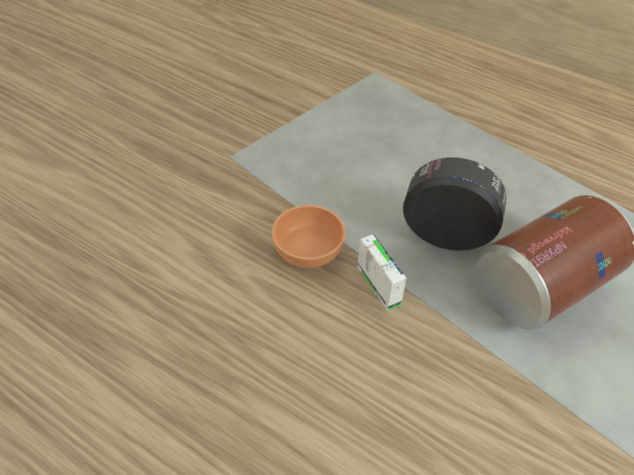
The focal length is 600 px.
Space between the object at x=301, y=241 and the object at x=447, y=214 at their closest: 5.3 cm
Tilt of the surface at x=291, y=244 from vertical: 90°
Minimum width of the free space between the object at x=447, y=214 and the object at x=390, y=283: 3.9 cm
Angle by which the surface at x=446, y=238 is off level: 90°
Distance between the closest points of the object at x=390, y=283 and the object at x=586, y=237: 6.2 cm
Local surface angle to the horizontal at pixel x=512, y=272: 90°
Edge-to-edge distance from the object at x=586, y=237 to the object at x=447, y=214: 1.0 cm
